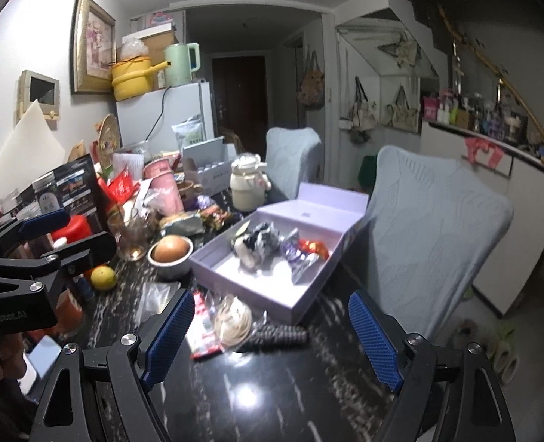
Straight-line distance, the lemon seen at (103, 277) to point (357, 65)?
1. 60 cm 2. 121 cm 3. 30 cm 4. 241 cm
4
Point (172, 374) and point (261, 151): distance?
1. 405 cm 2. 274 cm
1
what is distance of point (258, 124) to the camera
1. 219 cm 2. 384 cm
2
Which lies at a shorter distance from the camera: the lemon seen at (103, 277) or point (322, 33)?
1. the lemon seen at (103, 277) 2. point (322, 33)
1
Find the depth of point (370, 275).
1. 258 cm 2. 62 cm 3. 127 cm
2
